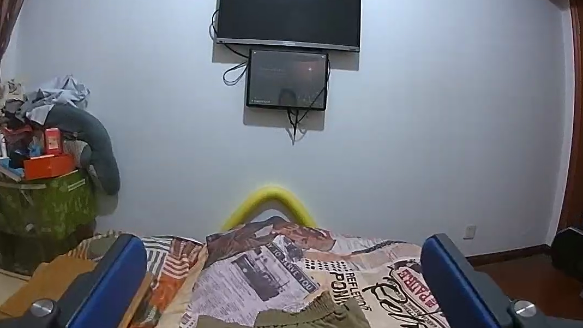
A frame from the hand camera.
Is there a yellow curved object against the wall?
Yes, a yellow arch-shaped object rests against the wall.
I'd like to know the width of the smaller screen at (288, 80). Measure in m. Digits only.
0.39
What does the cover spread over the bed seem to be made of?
Printed fabric
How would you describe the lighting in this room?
Fairly dim and soft
